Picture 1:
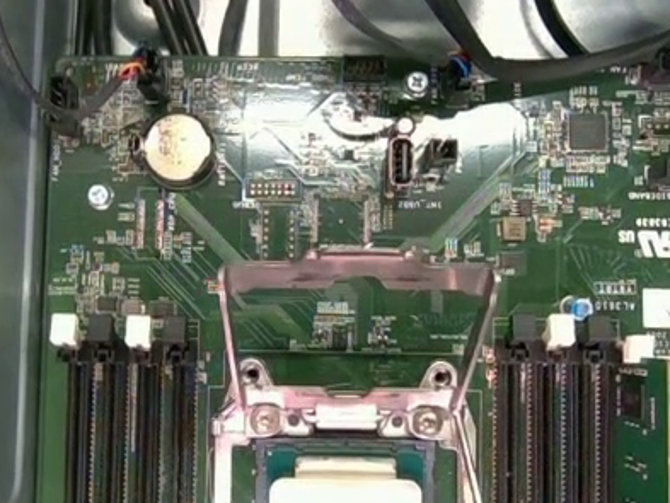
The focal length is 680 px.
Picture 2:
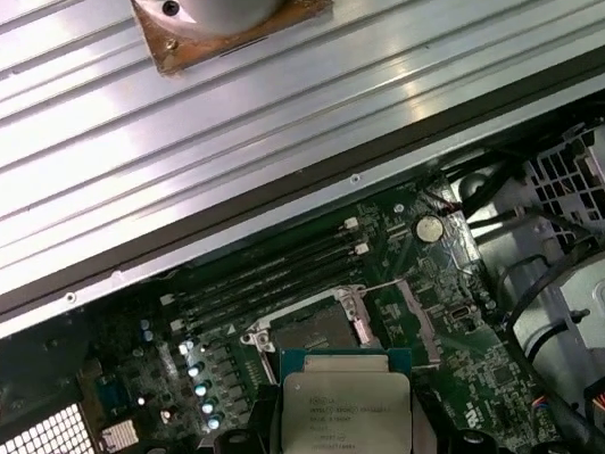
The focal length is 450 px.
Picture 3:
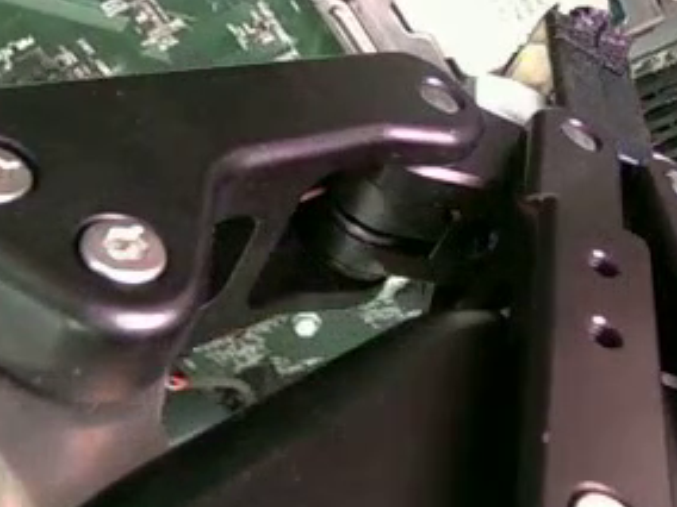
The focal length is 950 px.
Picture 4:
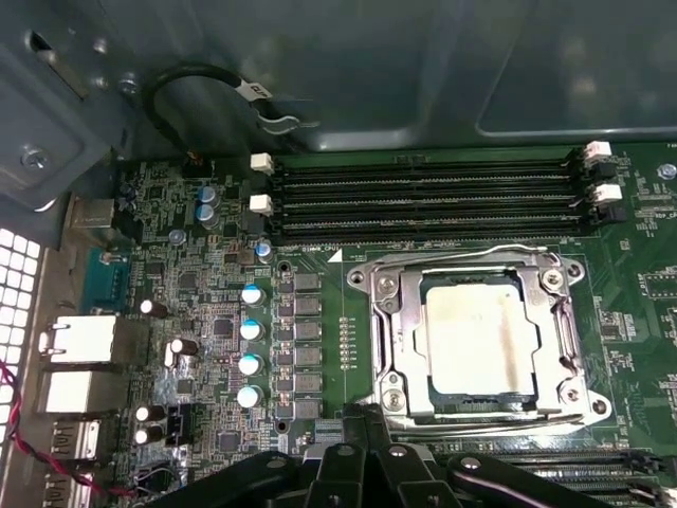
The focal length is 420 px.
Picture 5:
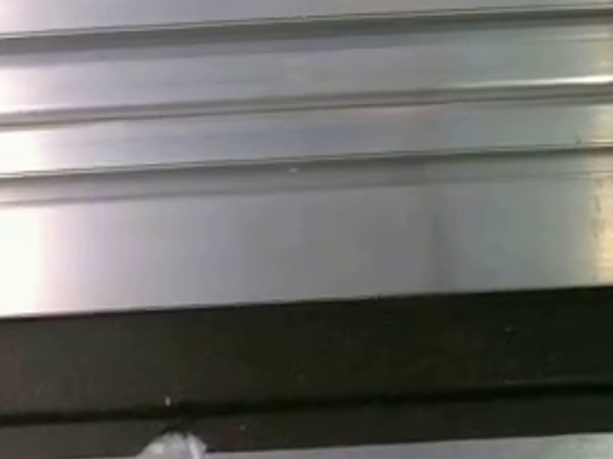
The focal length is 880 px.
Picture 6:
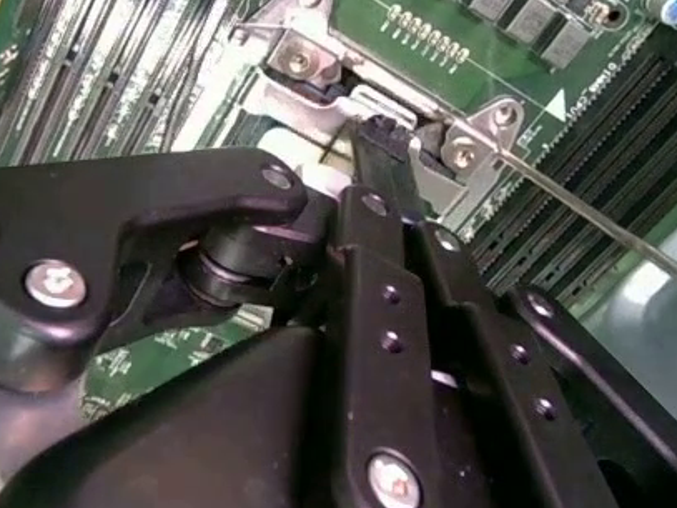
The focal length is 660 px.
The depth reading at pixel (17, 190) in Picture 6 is 79mm.
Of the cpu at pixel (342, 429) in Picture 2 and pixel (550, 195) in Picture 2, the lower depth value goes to the cpu at pixel (342, 429) in Picture 2.
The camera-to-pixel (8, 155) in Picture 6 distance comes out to 157mm.
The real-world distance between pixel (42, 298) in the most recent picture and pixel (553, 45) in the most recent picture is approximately 121mm.
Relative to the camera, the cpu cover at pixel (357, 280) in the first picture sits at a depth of 200mm.
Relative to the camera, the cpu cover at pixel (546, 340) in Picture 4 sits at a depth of 167mm.
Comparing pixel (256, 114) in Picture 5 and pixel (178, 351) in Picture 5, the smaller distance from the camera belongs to pixel (178, 351) in Picture 5.
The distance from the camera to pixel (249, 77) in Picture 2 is 385mm.
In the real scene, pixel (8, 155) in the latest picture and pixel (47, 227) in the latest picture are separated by 95mm, point to point.
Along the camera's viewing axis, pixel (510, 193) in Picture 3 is 111mm out.
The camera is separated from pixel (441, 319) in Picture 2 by 339mm.
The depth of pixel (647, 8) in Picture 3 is 203mm.
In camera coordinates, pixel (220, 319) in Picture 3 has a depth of 103mm.
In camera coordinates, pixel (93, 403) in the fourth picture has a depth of 149mm.
